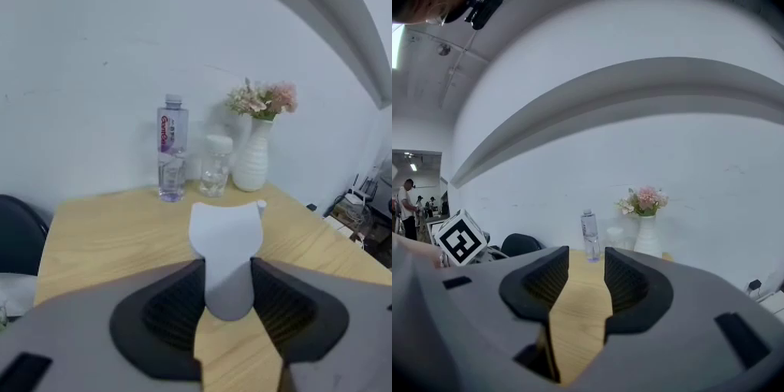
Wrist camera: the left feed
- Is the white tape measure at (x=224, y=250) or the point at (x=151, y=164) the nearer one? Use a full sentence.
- Comparing the white tape measure at (x=224, y=250) and the point at (x=151, y=164), the smaller distance from the camera belongs to the white tape measure at (x=224, y=250).
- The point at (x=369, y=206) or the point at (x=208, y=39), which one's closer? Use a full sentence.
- The point at (x=208, y=39) and the point at (x=369, y=206) differ in depth, and the closer of them is the point at (x=208, y=39).
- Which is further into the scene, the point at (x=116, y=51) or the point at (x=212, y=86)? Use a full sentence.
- Depth comparison of the point at (x=116, y=51) and the point at (x=212, y=86): the farther is the point at (x=212, y=86).
